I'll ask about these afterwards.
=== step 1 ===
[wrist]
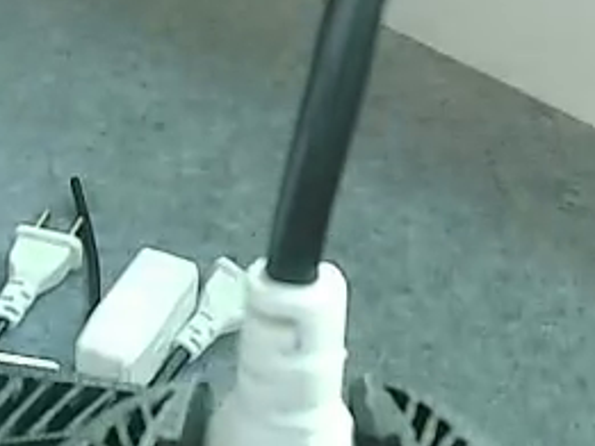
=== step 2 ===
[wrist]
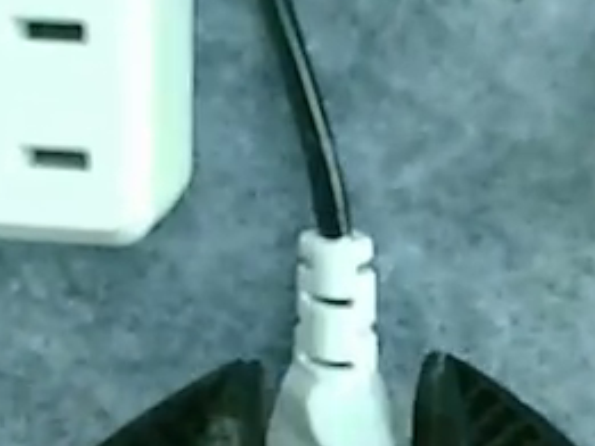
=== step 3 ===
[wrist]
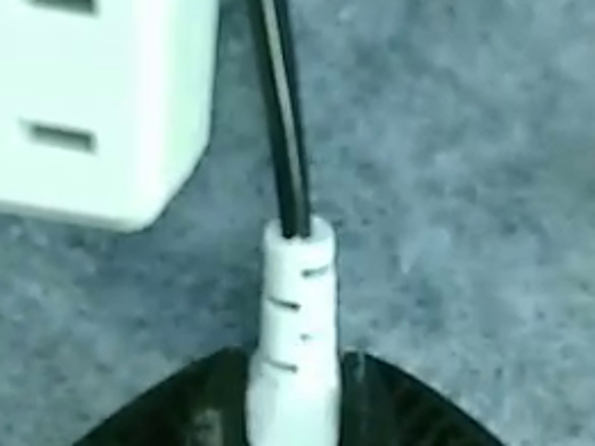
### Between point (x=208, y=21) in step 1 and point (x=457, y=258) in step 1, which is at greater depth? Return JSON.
{"answer": "point (x=208, y=21) in step 1"}

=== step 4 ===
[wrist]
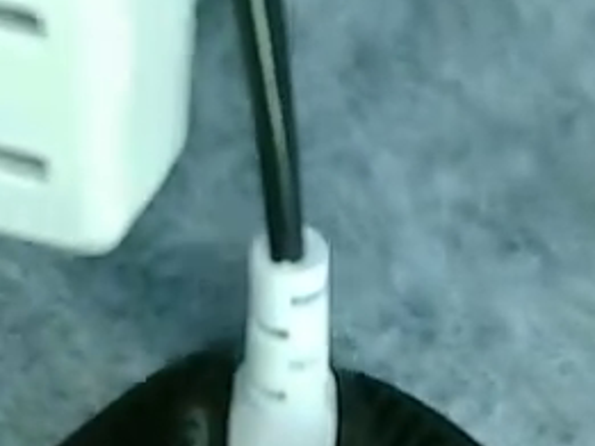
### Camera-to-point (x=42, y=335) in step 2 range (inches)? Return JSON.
{"answer_in": 5.2}

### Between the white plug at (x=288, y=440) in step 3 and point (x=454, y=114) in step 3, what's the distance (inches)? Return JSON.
{"answer_in": 1.6}

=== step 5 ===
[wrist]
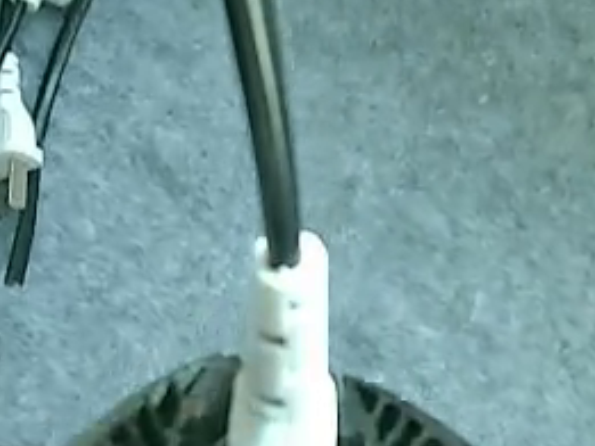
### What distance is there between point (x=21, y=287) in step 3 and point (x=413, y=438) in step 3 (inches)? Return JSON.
{"answer_in": 2.0}

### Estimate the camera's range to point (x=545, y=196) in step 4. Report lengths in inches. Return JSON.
{"answer_in": 4.2}

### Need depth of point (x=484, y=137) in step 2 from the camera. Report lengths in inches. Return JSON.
{"answer_in": 4.9}

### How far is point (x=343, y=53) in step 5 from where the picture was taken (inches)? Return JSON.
{"answer_in": 14.0}

